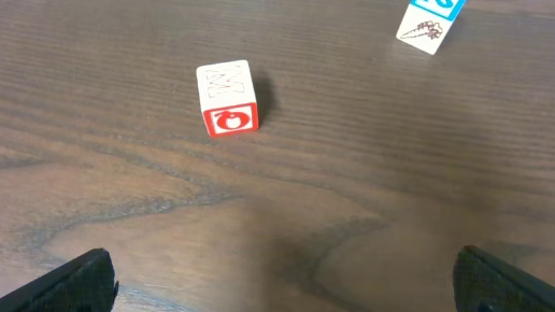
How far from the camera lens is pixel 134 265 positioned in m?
0.179

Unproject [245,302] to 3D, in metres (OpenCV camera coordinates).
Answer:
(-0.015, 0.071, 0.171)

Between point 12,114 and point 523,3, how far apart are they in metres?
0.371

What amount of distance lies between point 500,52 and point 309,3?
141 millimetres

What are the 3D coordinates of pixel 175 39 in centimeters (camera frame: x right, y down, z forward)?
(-7.2, -8.3, 24.6)

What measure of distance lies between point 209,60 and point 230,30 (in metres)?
0.031

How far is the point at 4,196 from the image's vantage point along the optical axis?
195 mm

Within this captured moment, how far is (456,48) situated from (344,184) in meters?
0.135

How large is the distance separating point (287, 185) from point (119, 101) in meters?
0.121

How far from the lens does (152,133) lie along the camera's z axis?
212mm

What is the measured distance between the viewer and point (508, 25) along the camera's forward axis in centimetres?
25.3

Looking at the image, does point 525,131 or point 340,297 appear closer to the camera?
point 340,297

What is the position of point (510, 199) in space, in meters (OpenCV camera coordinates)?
(0.131, 0.024, 0.194)

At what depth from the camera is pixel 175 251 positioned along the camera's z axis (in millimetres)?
182

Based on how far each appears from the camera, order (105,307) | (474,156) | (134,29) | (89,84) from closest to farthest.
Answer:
(105,307)
(474,156)
(89,84)
(134,29)

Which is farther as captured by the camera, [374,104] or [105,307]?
[374,104]

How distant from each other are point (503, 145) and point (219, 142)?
0.171m

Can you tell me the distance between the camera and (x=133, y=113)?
0.218 m

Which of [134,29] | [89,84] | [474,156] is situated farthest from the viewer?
[134,29]

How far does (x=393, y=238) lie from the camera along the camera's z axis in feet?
0.606

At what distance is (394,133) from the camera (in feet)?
0.697

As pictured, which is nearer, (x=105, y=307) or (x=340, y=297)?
(x=105, y=307)

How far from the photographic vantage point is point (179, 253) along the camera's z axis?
0.181 meters
